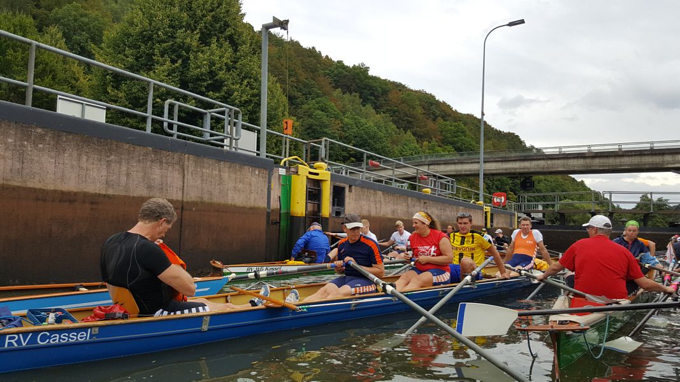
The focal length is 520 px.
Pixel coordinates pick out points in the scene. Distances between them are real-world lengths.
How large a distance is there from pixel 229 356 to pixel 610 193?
3598cm

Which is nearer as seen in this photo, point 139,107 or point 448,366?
point 448,366

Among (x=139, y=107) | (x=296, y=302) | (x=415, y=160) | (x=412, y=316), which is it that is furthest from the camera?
(x=415, y=160)

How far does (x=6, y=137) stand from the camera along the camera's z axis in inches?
332

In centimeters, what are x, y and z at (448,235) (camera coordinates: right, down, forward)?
(257, 104, 1218)

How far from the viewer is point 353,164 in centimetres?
5069

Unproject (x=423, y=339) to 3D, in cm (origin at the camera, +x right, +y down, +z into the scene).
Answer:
(124, 219, 766)

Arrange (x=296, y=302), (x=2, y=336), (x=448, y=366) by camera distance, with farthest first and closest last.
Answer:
(x=296, y=302)
(x=448, y=366)
(x=2, y=336)

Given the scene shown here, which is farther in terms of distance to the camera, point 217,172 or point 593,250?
point 217,172

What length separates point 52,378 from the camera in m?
5.24

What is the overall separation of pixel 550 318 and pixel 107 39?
95.2 ft

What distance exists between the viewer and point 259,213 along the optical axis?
1391cm

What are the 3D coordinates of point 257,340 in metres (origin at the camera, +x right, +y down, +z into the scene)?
(-1.15, 2.08, 7.18)

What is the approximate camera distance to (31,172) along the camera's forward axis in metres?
8.73

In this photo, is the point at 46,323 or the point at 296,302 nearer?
the point at 46,323

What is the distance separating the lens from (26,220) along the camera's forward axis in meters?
8.59

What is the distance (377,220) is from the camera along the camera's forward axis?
21.2 meters

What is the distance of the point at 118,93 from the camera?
25734 mm

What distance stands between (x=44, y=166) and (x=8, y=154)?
598mm

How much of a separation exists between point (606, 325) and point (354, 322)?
376 centimetres

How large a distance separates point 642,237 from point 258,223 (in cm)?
2640

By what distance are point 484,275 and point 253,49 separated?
2737 centimetres

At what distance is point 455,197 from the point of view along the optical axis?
1379 inches
